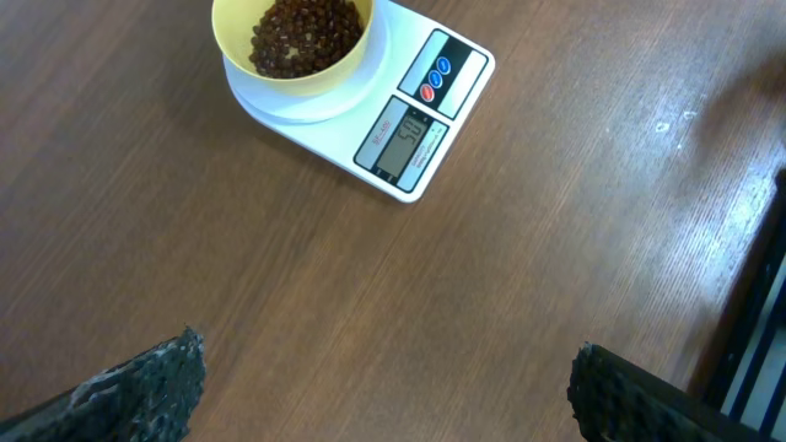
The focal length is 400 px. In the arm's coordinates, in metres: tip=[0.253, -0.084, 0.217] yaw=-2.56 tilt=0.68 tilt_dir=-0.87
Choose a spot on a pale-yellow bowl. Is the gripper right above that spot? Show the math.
Pale-yellow bowl: at (301, 86)
Where the gripper would land: (418, 326)
Offset right in the picture ≈ -0.082 m
Offset up in the picture ≈ 0.171 m
Picture right, in the arm's axes = (cos(yaw), sin(yaw)) = (cos(-2.56), sin(-2.56)) = (-0.836, -0.549)
Picture up, in the arm's axes = (-sin(yaw), cos(yaw)) = (0.549, -0.836)
Move = offset right · picture right + offset up · picture up = -0.082 · (-0.836, -0.549) + 0.171 · (0.549, -0.836) = (0.162, -0.098) m
New position = tip + move = (0.253, -0.084) + (0.162, -0.098) = (0.415, -0.182) m
Length of the move = √(0.162² + (-0.098)²) = 0.189 m
Lined up (within 0.02 m)? 0.189 ≥ 0.02, so no
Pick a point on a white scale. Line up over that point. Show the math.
White scale: at (381, 124)
Where the gripper would land: (418, 326)
Offset right in the picture ≈ -0.029 m
Offset up in the picture ≈ 0.163 m
Picture right, in the arm's axes = (cos(yaw), sin(yaw)) = (cos(-2.56), sin(-2.56)) = (-0.836, -0.549)
Picture up, in the arm's axes = (-sin(yaw), cos(yaw)) = (0.549, -0.836)
Move = offset right · picture right + offset up · picture up = -0.029 · (-0.836, -0.549) + 0.163 · (0.549, -0.836) = (0.114, -0.120) m
New position = tip + move = (0.253, -0.084) + (0.114, -0.120) = (0.367, -0.204) m
Length of the move = √(0.114² + (-0.120)²) = 0.166 m
Already lined up (within 0.02 m)? 0.166 ≥ 0.02, so no
